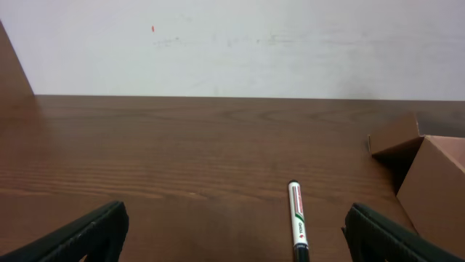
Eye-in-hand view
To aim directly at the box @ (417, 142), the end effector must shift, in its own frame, down.
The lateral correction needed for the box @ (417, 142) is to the right.
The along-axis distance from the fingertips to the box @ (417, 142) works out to 0.18 meters.
